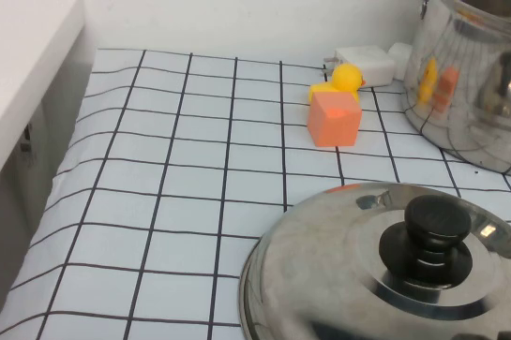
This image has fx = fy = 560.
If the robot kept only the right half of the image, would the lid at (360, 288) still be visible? yes
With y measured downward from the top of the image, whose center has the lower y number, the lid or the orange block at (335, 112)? the orange block
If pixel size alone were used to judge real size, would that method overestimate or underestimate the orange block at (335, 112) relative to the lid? underestimate
